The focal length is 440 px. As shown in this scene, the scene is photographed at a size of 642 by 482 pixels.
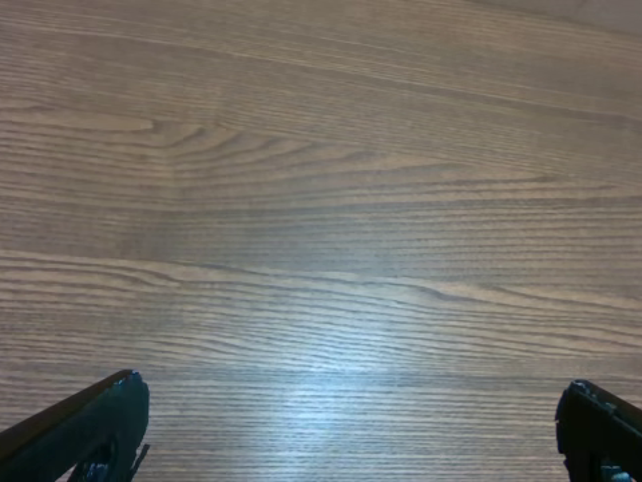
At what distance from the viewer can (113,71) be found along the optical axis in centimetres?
37.9

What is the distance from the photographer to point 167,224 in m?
0.327

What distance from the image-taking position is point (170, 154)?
1.157 ft

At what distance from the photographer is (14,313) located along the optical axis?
0.934 ft

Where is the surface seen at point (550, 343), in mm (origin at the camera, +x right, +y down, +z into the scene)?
(184, 82, 334)

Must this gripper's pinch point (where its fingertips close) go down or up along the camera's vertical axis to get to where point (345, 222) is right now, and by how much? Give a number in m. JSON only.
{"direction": "up", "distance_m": 0.049}

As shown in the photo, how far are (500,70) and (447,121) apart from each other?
0.115m

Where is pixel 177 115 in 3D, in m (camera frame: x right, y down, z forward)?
(-0.118, -0.104, 0.370)

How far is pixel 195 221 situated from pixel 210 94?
12.5 cm

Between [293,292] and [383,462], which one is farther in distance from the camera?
[293,292]

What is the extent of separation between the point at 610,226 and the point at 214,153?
372 mm

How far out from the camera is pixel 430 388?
30.4cm

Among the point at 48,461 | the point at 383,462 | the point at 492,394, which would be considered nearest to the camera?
the point at 48,461

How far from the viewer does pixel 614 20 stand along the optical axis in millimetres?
530

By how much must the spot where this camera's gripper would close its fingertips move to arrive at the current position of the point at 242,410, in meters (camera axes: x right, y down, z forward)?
(-0.056, 0.074, 0.185)

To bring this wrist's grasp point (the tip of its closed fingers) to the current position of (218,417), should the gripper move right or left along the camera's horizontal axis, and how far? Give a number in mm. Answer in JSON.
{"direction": "left", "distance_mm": 70}

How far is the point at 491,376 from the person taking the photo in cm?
31.4

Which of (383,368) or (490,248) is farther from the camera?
(490,248)

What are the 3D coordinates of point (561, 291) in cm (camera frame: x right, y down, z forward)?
(20.7, 4.3, 35.7)

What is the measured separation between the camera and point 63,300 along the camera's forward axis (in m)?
0.292

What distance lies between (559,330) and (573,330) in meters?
0.013

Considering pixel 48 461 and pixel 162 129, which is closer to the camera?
pixel 48 461

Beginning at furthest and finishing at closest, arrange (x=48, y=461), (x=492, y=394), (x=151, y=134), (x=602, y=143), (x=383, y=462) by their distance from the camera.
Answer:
(x=602, y=143) > (x=151, y=134) > (x=492, y=394) > (x=383, y=462) > (x=48, y=461)

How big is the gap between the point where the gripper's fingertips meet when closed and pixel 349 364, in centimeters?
21.5

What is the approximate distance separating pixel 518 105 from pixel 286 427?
1.284 feet

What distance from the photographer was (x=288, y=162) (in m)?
0.368

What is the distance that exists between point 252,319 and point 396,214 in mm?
146
